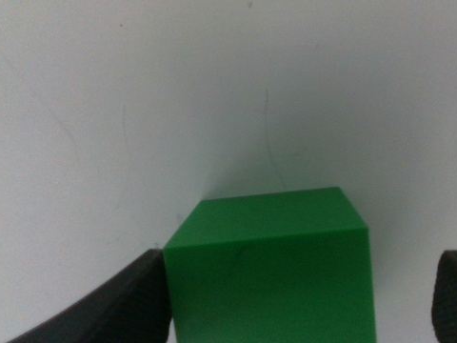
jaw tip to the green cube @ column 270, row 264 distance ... 2.2 cm
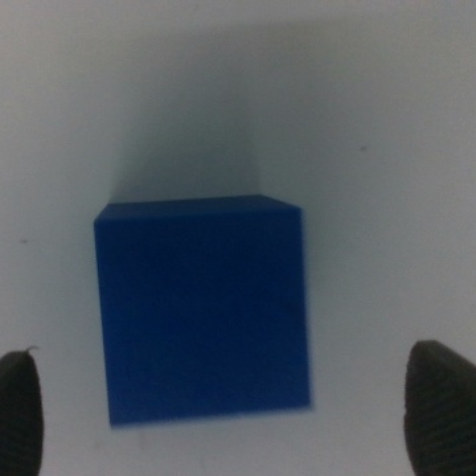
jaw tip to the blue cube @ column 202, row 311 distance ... 2.8 cm
